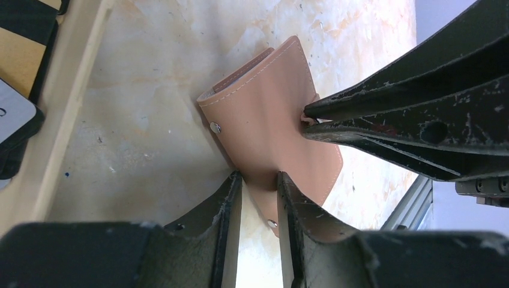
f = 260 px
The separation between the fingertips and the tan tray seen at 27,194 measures 0.100 metres.
